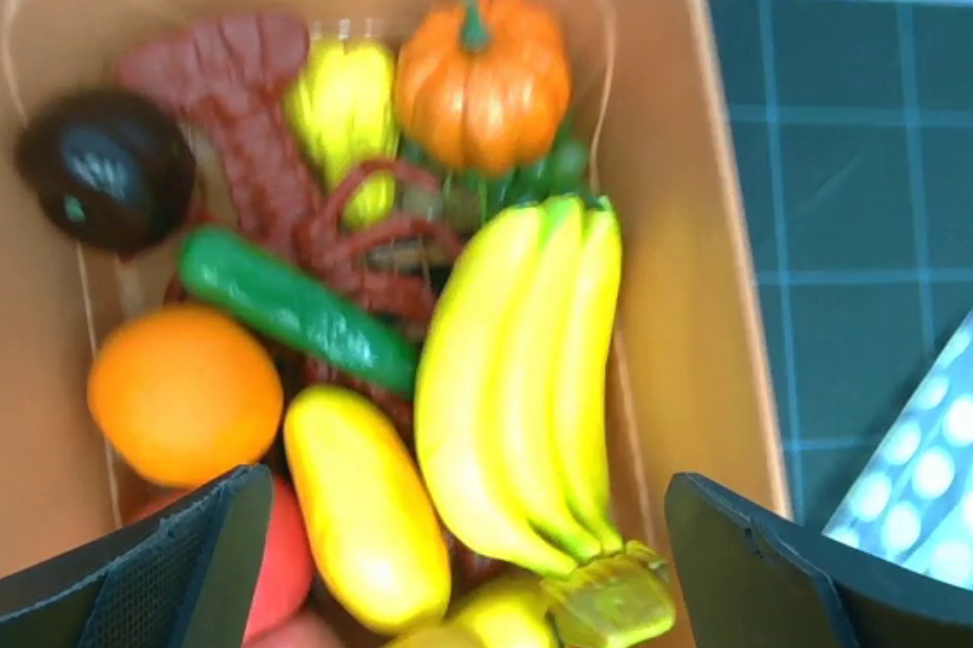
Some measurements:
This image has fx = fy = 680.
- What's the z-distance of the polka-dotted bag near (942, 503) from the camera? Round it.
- approximately 17 in
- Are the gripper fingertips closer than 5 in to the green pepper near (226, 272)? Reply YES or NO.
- NO
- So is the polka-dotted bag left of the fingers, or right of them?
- right
